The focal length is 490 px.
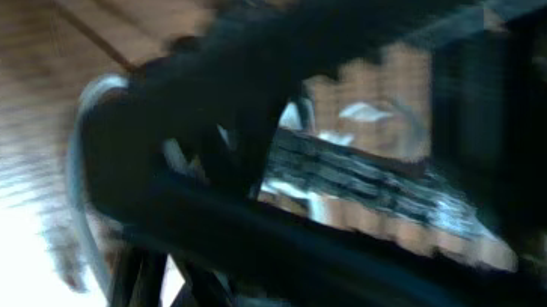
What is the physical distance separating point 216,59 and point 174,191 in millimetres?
21

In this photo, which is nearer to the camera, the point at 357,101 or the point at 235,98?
the point at 235,98

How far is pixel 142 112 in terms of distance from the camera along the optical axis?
7.4 cm

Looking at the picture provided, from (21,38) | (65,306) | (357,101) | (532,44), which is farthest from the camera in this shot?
(357,101)

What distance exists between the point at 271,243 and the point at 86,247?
0.127 metres

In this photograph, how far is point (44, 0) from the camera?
15.2cm

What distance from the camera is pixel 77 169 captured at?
169 mm

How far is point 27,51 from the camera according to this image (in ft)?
0.500

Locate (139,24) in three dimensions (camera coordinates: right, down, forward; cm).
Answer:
(-4.8, -4.6, 17.0)

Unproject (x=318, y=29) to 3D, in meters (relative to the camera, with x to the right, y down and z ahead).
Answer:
(0.006, -0.016, 0.062)

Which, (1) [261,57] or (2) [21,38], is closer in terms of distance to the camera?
(1) [261,57]

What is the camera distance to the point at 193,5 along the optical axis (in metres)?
0.179

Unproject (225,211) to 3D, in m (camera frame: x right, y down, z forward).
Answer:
(-0.007, 0.009, 0.072)

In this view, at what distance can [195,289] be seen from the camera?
0.262 ft

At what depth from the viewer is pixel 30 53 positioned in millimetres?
153

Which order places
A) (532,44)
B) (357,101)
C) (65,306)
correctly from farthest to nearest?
1. (357,101)
2. (65,306)
3. (532,44)

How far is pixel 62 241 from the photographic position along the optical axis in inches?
6.71

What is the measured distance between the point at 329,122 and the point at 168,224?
0.500ft

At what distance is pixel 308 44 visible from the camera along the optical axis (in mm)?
62

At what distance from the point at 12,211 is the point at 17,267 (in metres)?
0.020

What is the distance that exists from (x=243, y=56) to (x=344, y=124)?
16.4 centimetres

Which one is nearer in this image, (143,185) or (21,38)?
(143,185)
